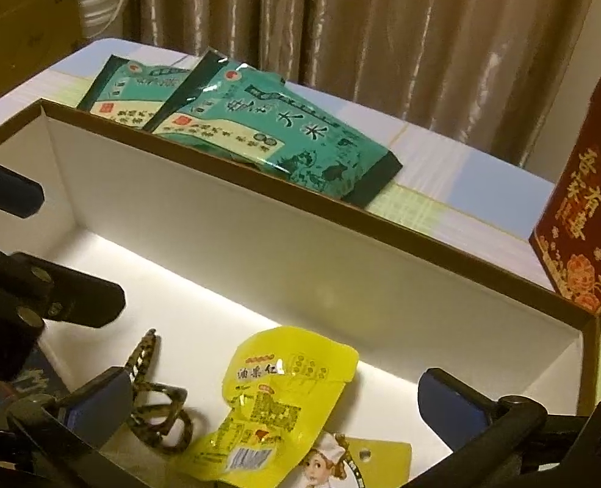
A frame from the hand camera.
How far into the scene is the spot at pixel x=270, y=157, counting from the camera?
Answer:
~343 millimetres
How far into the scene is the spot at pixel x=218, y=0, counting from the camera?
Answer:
~1266 millimetres
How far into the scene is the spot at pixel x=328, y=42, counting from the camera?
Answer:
~1246 millimetres
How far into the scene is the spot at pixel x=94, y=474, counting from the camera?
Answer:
~61 millimetres
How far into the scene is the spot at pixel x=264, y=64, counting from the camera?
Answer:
~1361 millimetres
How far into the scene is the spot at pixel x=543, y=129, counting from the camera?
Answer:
~1151 millimetres
